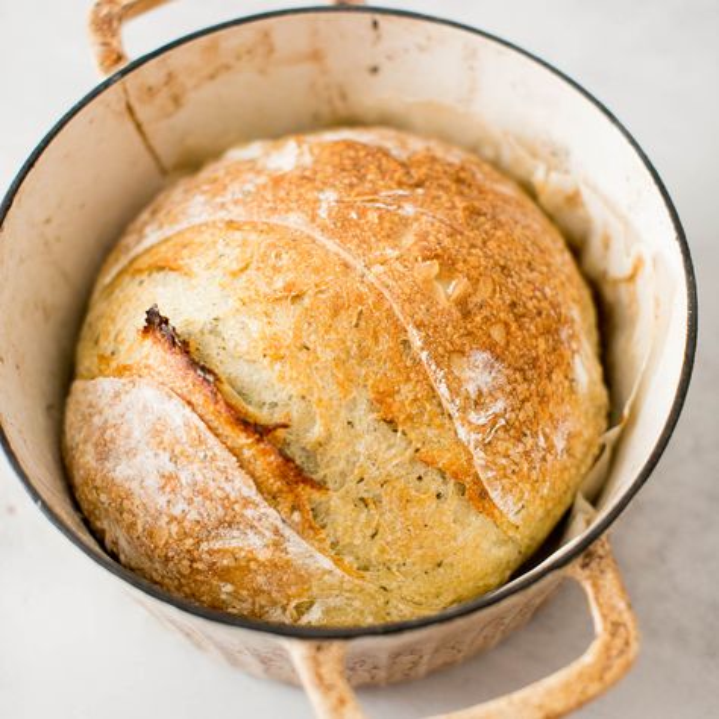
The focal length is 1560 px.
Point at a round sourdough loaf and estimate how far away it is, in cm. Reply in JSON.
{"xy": [337, 383], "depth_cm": 57.5}
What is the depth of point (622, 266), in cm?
65.5
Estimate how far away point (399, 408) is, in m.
0.574
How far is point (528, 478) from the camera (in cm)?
58.5
